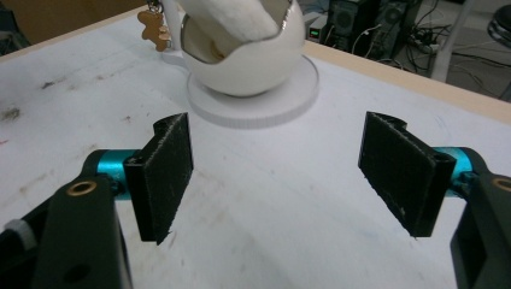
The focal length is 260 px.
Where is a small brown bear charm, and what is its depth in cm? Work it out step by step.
Position in the image: (154, 33)
Endpoints: (142, 33), (166, 27)
Size in the image = √((166 − 142)² + (33 − 27)²) = 25 px
Real size ≈ 3.4 cm
Distance from the camera = focal length × real size / size in the image = 260 × 3.4 / 25 = 35.4 cm
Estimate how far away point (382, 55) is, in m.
1.554
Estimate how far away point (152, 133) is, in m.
0.290
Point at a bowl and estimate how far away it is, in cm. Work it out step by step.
Position in the image: (241, 74)
Endpoints: (186, 62), (304, 38)
Size in the image = √((304 − 186)² + (62 − 38)²) = 120 px
Real size ≈ 12.4 cm
Distance from the camera = focal length × real size / size in the image = 260 × 12.4 / 120 = 26.9 cm
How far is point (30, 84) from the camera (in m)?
0.377
